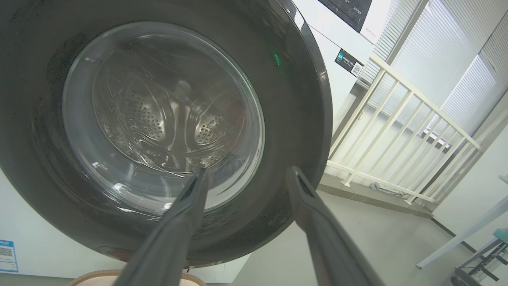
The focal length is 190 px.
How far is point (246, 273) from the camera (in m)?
0.66
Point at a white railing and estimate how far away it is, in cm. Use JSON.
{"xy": [392, 156], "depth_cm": 167.9}
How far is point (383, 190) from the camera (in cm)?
186.0
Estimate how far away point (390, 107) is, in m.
1.46
